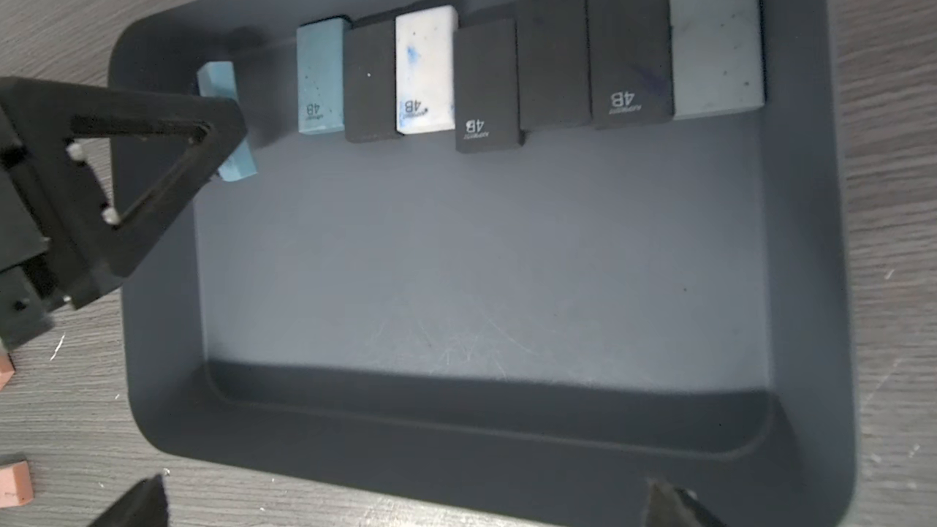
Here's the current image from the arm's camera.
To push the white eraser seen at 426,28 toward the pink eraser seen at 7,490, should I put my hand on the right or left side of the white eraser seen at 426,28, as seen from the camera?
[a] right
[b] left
[a]
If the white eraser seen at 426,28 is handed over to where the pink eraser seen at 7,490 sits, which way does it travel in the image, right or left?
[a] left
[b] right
[a]
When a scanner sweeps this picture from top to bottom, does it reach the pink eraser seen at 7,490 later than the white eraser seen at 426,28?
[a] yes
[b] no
[a]
